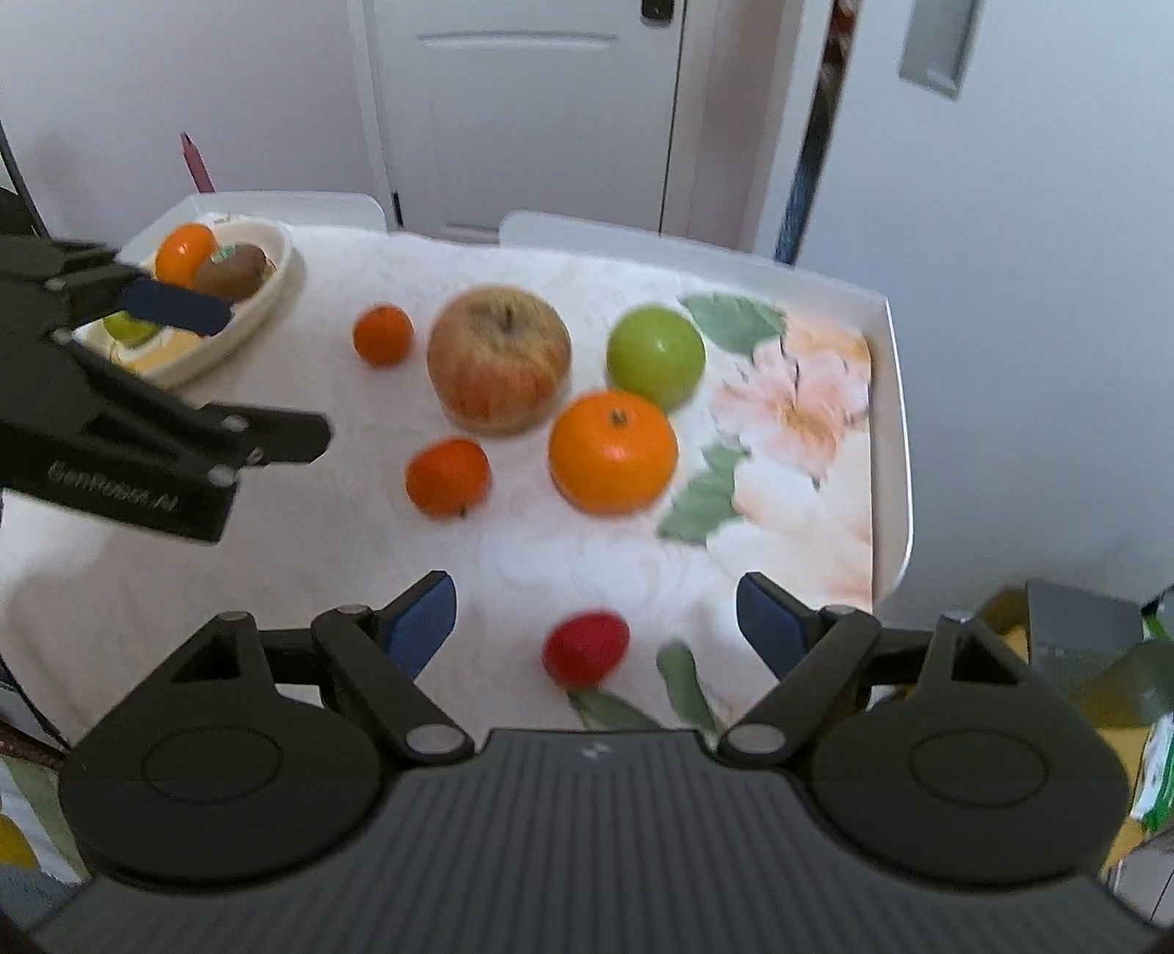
With the gripper opened to 3 centimeters, will the large pale russet apple near x=499, y=346 fit between the fingers? Answer: no
What is the depth value of the large pale russet apple near x=499, y=346? (in centimetres) Answer: Looks like 23.6 centimeters.
How much distance separates the camera from the kiwi near x=234, y=273? (in centimetres) Answer: Approximately 32.1 centimeters.
